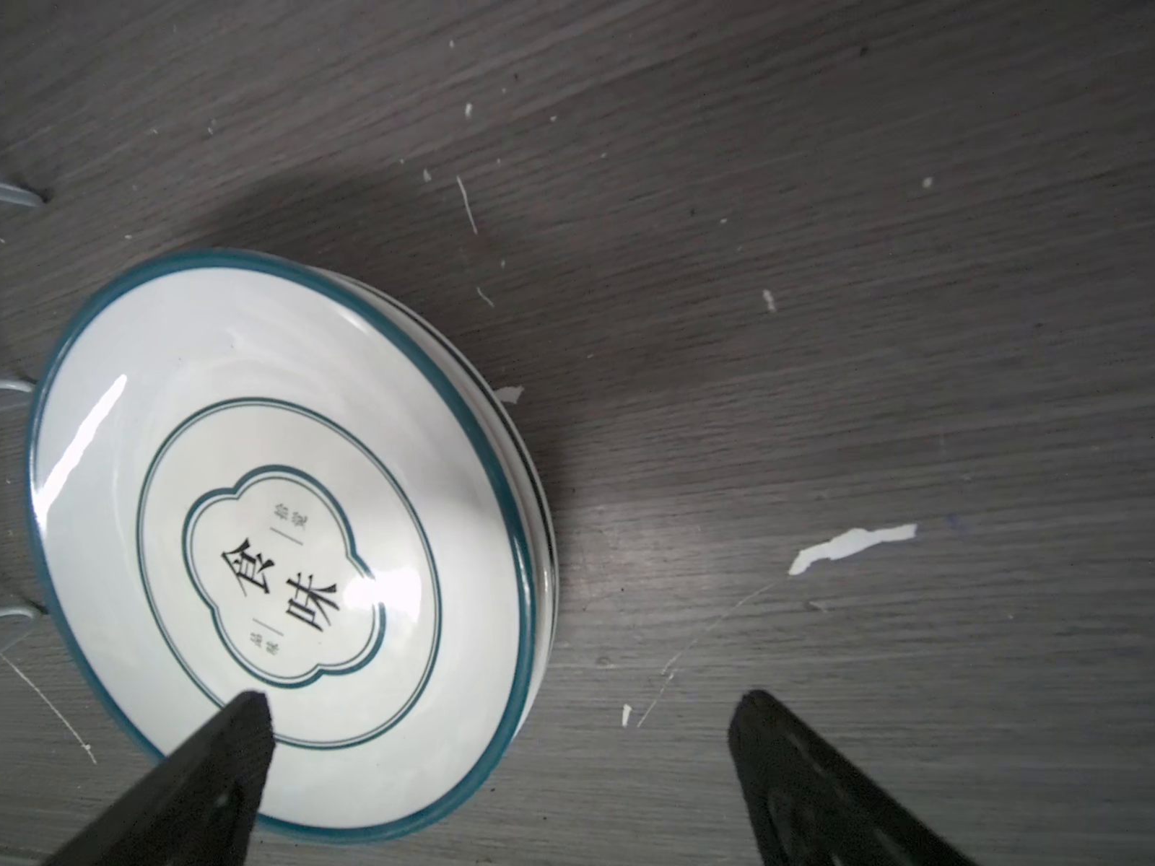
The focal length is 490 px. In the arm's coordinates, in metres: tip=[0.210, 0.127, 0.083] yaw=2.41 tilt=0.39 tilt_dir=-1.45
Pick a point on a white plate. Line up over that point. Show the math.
White plate: pixel (279, 533)
Spot straight below the gripper: (558, 601)
Gap right in the image ≈ -0.087 m
Gap up in the image ≈ 0.010 m
Image right, in the arm's axes = (cos(yaw), sin(yaw)) = (cos(2.41), sin(2.41)) = (-0.744, 0.668)
Image up, in the arm's axes = (-sin(yaw), cos(yaw)) = (-0.668, -0.744)
Move = gap right · image right + gap up · image up = -0.087 · (-0.744, 0.668) + 0.010 · (-0.668, -0.744) = (0.058, -0.066) m
Target = tip + move = (0.210, 0.127) + (0.058, -0.066) = (0.268, 0.061) m
Distance to move = √(0.058² + (-0.066)²) = 0.088 m
Lined up before moving (within 0.02 m)? 0.088 ≥ 0.02, so no
